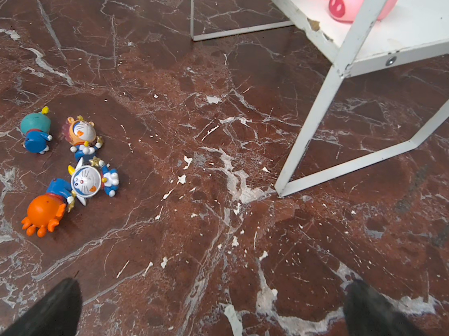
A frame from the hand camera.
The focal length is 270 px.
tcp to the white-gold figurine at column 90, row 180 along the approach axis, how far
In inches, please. About 6.1 in along the axis.
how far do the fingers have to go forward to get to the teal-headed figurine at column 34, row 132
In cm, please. 20.4 cm.
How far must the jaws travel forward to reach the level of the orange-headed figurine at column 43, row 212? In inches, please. 5.0 in forward.
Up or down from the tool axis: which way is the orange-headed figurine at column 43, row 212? Move the gripper down.
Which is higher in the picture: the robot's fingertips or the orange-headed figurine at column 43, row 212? The orange-headed figurine at column 43, row 212 is higher in the picture.
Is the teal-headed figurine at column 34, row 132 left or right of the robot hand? Left for the teal-headed figurine at column 34, row 132.
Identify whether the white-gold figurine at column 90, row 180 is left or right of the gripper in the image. Confirmed: left.
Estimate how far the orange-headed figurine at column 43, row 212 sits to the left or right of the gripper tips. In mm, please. Roughly 143 mm to the left.
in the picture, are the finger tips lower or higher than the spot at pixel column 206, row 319 In the picture, the finger tips appear higher than the spot at pixel column 206, row 319.
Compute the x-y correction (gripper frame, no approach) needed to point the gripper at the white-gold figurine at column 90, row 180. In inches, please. Go 4.3 in to the left and 2.6 in down.
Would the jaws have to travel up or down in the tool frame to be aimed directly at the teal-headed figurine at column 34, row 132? Move down.
